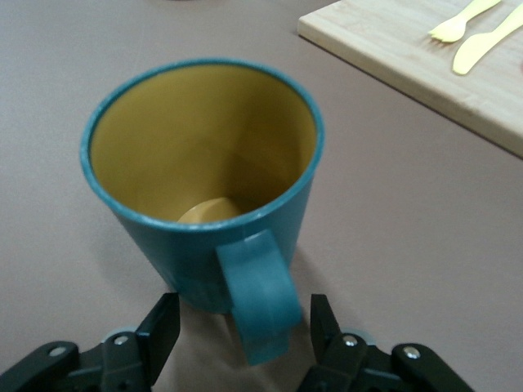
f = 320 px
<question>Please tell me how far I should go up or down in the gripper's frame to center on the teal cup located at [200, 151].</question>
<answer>up 87 mm</answer>
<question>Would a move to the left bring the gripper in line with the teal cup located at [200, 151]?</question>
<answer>yes</answer>
